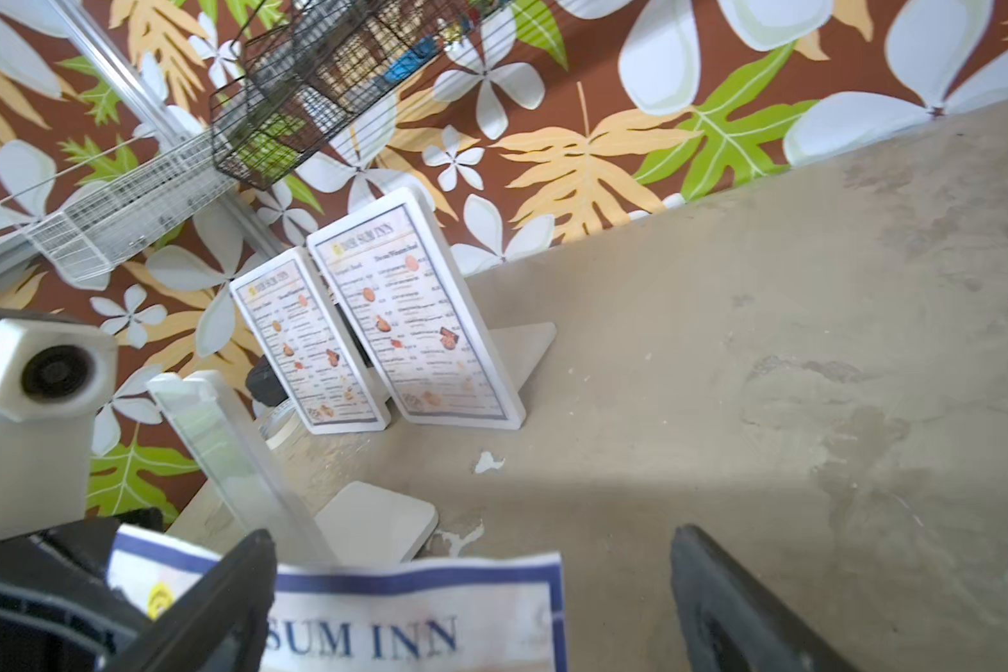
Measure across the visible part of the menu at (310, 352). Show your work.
Actual size ≈ 20.5 cm
Opposite edges: (262, 265), (350, 423)
Size in pixels = √((350 − 262)² + (423 − 265)²) = 181 px
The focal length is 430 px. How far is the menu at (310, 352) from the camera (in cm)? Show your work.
Depth = focal length × actual size / size in pixels = 430 × 20.5 / 181 = 48.7 cm
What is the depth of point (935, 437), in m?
0.223
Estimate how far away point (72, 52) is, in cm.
71.6
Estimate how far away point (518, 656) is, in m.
0.100
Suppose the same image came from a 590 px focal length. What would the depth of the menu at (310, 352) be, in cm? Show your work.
Depth = focal length × actual size / size in pixels = 590 × 20.5 / 181 = 66.8 cm
